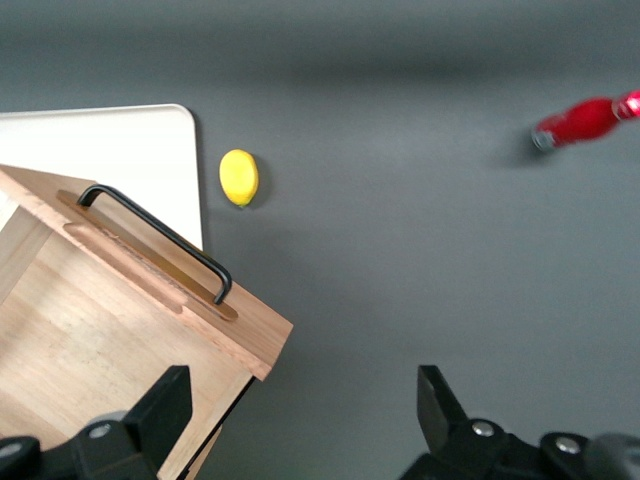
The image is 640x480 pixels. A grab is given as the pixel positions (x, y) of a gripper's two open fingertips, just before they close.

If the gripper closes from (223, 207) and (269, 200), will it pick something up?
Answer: No

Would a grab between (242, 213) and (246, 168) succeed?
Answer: No

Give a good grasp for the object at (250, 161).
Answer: [[218, 178], [264, 171]]

